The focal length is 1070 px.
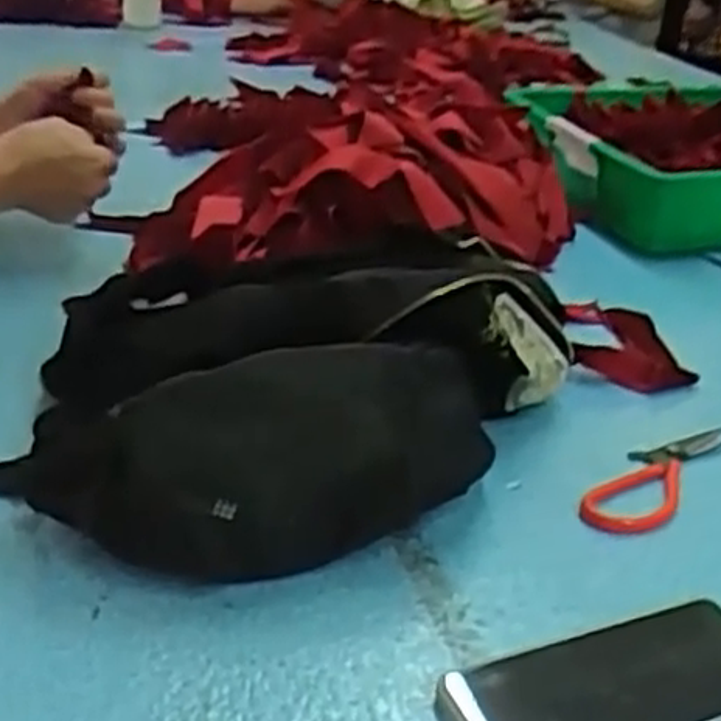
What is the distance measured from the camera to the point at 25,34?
184.9cm

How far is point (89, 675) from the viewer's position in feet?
1.650

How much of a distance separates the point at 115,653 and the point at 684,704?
27.3 cm

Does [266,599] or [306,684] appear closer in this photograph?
[306,684]

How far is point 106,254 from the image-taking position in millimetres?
978

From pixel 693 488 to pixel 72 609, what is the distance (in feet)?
1.238

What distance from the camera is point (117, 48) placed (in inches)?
68.51

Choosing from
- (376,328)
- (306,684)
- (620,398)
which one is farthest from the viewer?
(620,398)

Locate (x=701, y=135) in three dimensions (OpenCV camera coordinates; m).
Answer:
(0.368, -0.240, 1.167)

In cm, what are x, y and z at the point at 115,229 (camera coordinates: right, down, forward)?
(-22.9, -12.1, 101.8)

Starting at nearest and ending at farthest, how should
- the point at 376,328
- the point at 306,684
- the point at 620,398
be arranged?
the point at 306,684 < the point at 376,328 < the point at 620,398

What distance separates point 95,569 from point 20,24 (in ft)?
4.882

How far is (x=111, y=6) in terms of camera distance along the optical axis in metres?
1.935

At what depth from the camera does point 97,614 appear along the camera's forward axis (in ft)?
1.779

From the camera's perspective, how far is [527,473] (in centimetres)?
67.7

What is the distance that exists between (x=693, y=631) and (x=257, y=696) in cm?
22.1

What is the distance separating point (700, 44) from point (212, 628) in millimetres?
2400

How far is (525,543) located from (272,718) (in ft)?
0.652

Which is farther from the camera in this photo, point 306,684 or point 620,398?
point 620,398

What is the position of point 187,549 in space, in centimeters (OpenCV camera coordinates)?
(-9.3, 10.1, 56.6)

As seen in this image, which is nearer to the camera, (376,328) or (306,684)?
(306,684)

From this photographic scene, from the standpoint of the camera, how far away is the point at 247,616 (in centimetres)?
54.6

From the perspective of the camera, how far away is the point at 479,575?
22.93 inches
